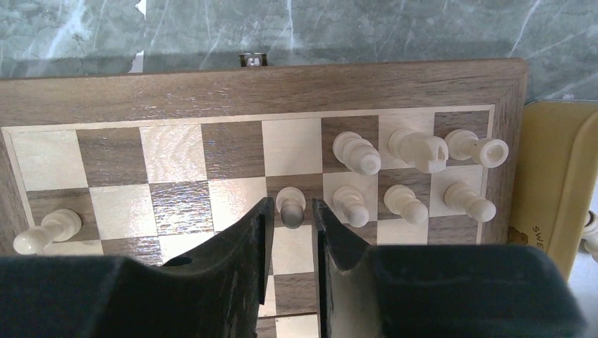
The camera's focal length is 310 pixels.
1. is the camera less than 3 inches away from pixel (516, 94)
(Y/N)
N
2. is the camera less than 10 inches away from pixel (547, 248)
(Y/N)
Y
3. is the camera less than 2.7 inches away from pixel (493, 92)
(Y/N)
N
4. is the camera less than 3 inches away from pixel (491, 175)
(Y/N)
N
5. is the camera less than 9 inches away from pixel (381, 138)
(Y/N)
Y
